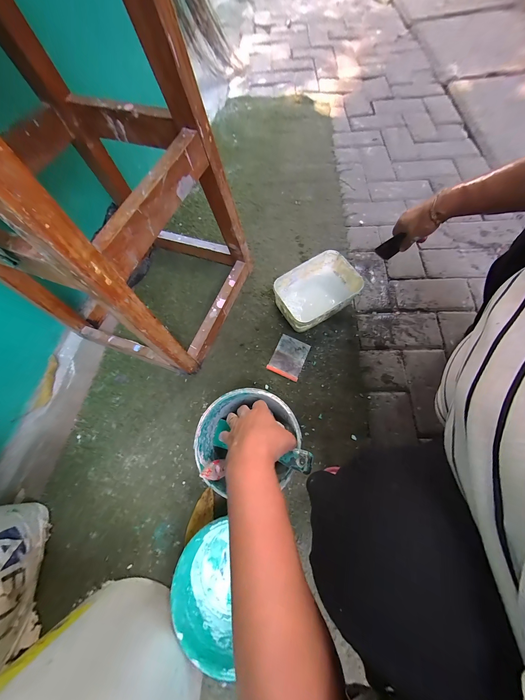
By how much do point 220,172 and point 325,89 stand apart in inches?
50.77

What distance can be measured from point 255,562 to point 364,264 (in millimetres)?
723

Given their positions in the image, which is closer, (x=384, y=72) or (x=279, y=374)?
(x=279, y=374)

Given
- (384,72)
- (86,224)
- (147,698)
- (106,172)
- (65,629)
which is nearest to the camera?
(147,698)

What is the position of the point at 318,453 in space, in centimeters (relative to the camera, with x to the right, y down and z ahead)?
(12.7, 23.3, 51.1)

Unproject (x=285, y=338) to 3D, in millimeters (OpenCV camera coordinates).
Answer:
(60, -30, 593)

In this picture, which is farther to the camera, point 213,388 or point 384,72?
point 384,72

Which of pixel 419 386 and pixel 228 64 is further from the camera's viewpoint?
pixel 228 64

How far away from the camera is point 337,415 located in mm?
529

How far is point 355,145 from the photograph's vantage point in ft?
3.032

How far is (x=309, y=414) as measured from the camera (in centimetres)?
53.1

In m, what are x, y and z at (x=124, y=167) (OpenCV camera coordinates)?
(-0.432, -0.573, 0.714)

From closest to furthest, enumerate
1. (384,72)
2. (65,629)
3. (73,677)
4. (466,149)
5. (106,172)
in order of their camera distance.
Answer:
(73,677) < (65,629) < (106,172) < (466,149) < (384,72)

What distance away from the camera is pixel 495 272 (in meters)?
0.410

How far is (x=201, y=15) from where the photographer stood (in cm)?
116.2

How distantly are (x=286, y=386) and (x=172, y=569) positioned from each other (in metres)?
0.421

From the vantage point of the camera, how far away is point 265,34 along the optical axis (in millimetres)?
1483

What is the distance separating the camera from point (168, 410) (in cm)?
54.5

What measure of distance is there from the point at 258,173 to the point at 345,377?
0.832m

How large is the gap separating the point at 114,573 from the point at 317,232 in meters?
0.973

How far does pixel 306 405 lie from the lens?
536 millimetres

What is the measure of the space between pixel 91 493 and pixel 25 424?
0.831ft

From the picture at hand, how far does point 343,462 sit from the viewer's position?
504 millimetres
